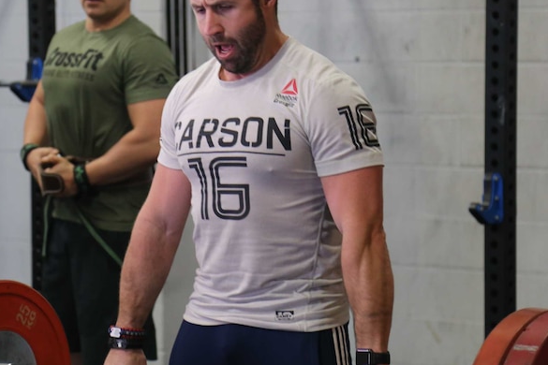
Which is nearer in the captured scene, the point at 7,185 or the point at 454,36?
the point at 454,36

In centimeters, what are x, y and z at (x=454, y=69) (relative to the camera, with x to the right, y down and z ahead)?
(57, -36, 703)

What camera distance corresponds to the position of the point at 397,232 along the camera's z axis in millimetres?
7355

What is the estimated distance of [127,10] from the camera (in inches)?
232

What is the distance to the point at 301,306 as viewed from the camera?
378cm

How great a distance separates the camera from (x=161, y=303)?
7.82 meters

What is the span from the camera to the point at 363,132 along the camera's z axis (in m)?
3.71

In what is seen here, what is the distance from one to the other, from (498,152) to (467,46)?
164 cm

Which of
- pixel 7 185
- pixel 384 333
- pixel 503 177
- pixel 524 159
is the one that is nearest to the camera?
pixel 384 333

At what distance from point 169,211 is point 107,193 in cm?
171

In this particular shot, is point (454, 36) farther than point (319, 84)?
Yes

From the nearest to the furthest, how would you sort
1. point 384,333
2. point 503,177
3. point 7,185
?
point 384,333
point 503,177
point 7,185

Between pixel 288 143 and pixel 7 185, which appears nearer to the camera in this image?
pixel 288 143

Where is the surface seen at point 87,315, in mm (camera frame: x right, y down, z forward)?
(-483, 346, 5748)

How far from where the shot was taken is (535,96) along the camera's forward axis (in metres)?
6.86

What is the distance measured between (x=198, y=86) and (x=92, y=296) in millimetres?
1863

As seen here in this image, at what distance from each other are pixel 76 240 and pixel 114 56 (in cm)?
50

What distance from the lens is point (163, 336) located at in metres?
7.84

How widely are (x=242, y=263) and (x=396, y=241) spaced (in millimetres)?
3585

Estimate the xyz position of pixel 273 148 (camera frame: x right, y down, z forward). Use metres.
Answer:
(0.00, -0.06, 3.69)

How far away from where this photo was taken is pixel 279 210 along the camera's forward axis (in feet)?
12.3

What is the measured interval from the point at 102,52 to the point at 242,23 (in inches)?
80.5

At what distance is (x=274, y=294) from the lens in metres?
3.79
